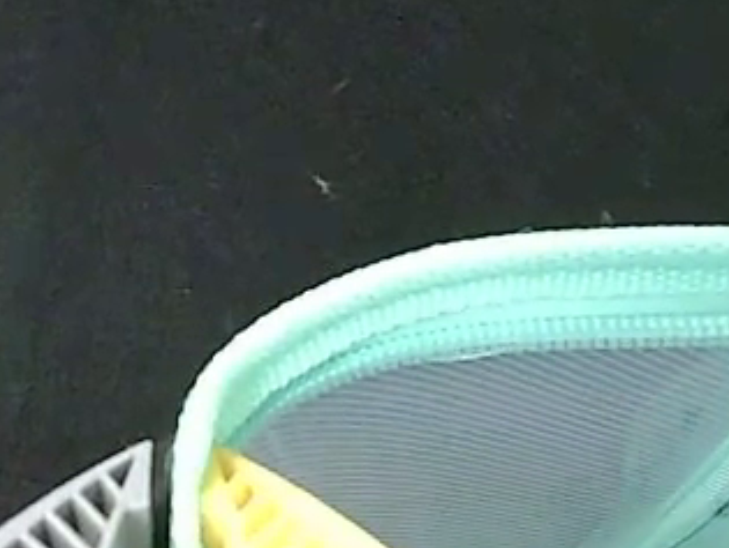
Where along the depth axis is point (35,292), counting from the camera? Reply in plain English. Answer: The camera is separated from point (35,292) by 28.1 cm.
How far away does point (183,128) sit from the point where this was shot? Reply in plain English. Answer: Measured from the camera, point (183,128) is 29.8 cm away.
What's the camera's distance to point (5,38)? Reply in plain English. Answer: The depth of point (5,38) is 29.8 cm.
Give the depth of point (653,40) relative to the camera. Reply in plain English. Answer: Along the camera's viewing axis, point (653,40) is 32.2 cm out.
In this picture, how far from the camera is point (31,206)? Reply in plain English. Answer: The camera is separated from point (31,206) by 28.7 cm.
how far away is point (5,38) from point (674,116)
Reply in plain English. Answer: distance from point (674,116) to point (5,38) is roughly 19.4 cm
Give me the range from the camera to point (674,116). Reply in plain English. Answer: In camera coordinates, point (674,116) has a depth of 31.7 cm.
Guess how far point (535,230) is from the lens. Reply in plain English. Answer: From the lens, point (535,230) is about 30.3 cm away.
